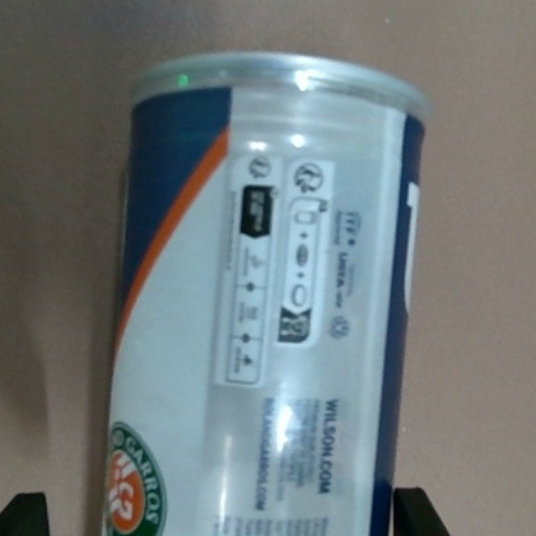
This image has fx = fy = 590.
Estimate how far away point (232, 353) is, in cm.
12.0
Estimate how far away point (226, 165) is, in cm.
11.9
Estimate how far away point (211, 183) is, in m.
0.12
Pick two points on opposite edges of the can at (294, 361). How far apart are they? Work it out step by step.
Physical span ~ 6.6 cm
Opposite edges: (114, 346), (401, 370)
Apparent span = sqrt((401 - 114)**2 + (370 - 346)**2) = 288 px
